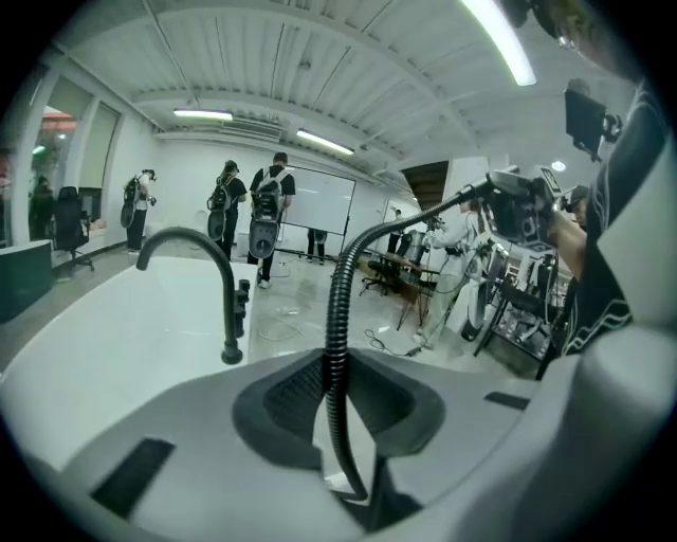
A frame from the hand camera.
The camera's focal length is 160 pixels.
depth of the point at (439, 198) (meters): 3.12
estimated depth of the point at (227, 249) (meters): 2.24
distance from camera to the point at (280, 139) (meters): 3.11
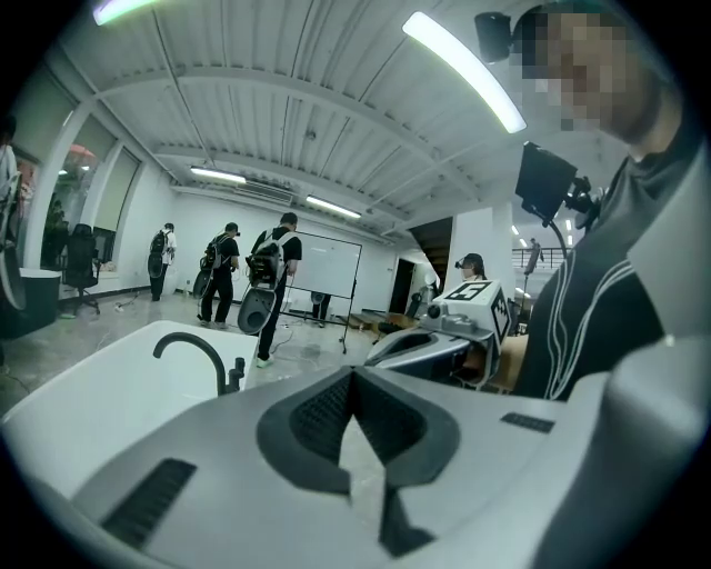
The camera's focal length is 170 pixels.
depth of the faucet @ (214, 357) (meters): 0.32
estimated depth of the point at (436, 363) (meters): 0.15
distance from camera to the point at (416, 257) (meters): 4.58
